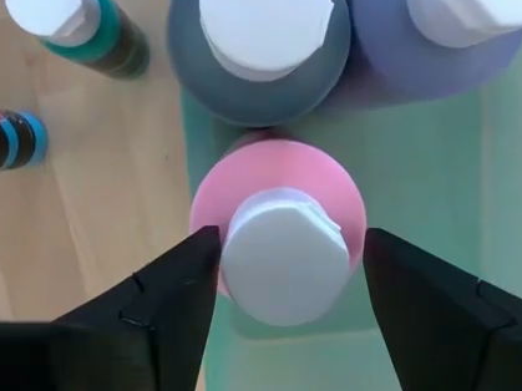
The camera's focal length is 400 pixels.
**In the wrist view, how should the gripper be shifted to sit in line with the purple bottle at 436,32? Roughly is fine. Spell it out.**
Right: one inch, then up: two inches.

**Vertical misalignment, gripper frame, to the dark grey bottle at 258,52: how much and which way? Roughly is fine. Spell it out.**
Up: two inches.

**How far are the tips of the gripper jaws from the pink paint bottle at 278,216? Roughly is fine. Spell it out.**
One inch.

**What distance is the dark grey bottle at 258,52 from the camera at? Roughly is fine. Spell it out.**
Three inches.

